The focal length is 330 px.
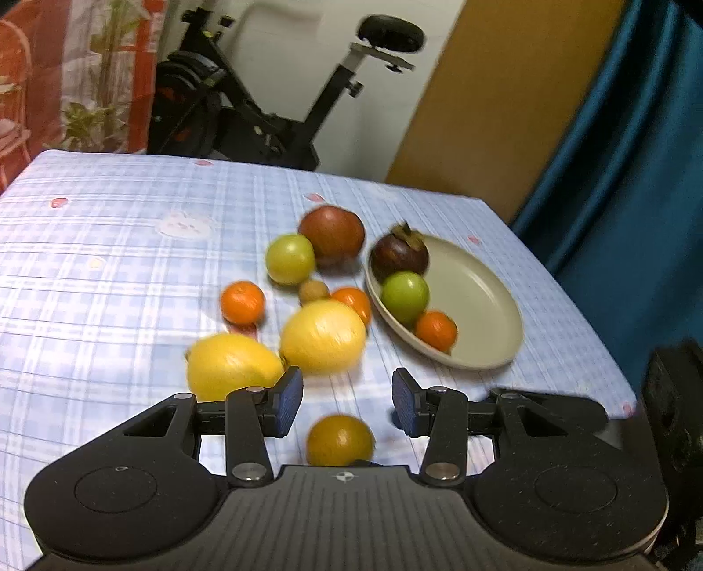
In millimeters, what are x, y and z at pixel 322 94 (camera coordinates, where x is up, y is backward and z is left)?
(638, -906, 83)

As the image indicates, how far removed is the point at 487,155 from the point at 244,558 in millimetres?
772

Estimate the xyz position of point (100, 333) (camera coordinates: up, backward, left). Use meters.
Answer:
(-0.030, -0.207, 0.197)

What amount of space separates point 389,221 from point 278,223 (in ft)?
0.553

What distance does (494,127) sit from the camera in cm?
59.6

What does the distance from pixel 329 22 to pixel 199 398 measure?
1368 millimetres

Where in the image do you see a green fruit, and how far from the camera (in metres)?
(405,295), 0.292 metres

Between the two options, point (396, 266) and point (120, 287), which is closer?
point (120, 287)

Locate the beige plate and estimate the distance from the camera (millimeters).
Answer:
[488,304], 386 millimeters

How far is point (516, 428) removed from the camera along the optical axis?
7.2cm

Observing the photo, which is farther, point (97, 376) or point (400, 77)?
point (400, 77)

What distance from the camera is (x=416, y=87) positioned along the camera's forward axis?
3.644ft

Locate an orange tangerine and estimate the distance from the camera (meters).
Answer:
(436,330), 0.282 meters

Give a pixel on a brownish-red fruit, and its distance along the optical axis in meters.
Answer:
[332,236], 0.312 meters

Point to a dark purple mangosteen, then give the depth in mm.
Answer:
(398,258), 321 mm

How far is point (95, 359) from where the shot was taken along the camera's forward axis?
0.626ft

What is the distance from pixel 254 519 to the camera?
0.156 feet

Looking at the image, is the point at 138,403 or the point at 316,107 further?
the point at 316,107

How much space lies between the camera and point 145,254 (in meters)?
0.277

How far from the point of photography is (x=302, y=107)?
1.220 m

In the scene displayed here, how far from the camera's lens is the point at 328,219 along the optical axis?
311 mm

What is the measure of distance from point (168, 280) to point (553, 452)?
0.984 ft
